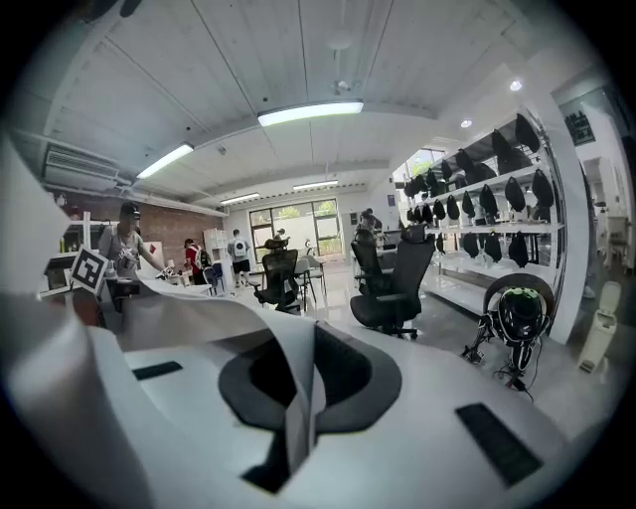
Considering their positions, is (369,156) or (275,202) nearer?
(369,156)

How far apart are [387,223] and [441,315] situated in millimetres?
3901

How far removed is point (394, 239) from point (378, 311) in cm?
446.3

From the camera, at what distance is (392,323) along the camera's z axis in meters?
0.995

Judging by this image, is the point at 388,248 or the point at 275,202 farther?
the point at 275,202

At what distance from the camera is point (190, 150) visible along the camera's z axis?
4.577 feet

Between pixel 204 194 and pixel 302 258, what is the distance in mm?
3389

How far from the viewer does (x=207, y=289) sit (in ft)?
4.140

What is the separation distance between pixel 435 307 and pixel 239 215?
5425 mm

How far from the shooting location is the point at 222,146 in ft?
6.456

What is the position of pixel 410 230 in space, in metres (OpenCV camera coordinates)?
(0.865, -0.171, 1.242)

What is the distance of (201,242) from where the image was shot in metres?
4.128

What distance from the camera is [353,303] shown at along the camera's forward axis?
1.352 m

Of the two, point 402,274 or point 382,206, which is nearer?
point 402,274

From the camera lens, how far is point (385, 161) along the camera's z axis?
3294mm

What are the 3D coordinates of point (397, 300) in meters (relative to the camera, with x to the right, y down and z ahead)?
(0.563, 0.361, 0.935)

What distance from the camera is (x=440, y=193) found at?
5.162ft

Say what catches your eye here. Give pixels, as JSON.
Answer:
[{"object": "tablecloth", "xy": [189, 319]}]
